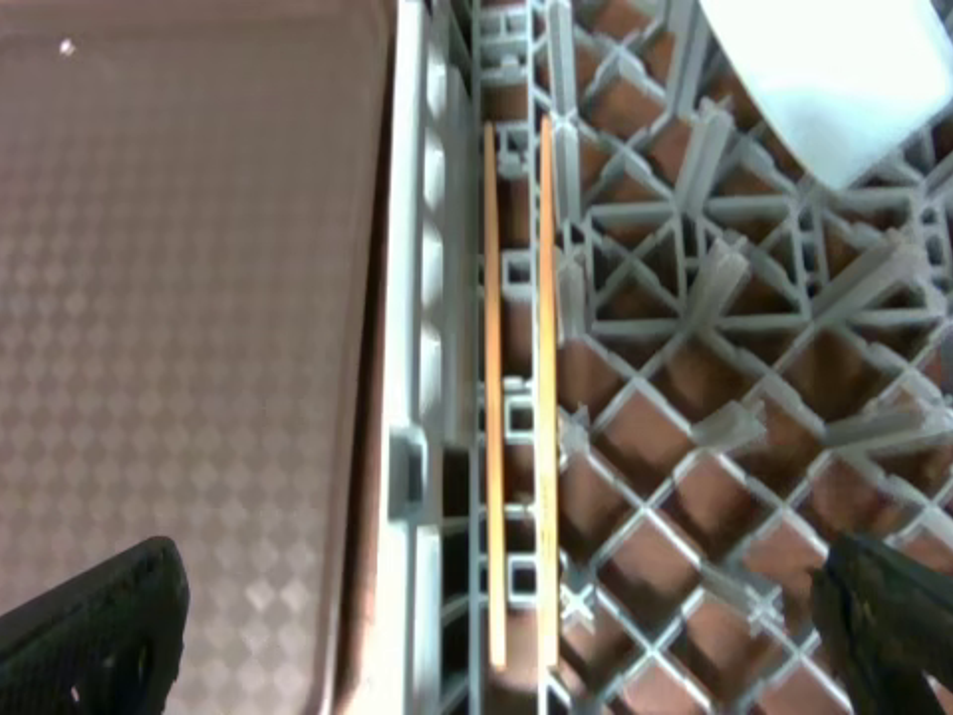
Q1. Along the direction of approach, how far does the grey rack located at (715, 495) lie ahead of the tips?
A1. ~15 centimeters

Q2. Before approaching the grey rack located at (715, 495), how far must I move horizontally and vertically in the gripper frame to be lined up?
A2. 10 centimeters to the right; 10 centimeters down

